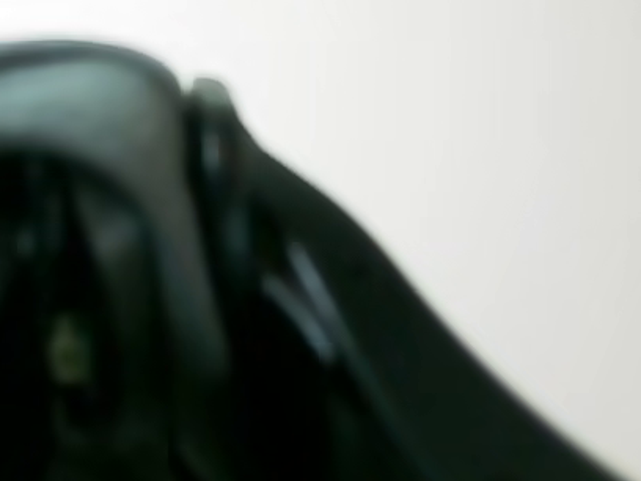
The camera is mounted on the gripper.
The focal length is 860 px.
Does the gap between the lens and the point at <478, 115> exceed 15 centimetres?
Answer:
Yes
